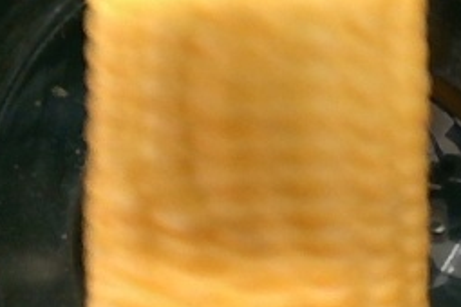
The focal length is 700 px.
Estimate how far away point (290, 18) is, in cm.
9.7
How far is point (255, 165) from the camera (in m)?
0.099
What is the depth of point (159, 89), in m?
0.099
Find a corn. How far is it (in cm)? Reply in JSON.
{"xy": [255, 18], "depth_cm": 9.6}
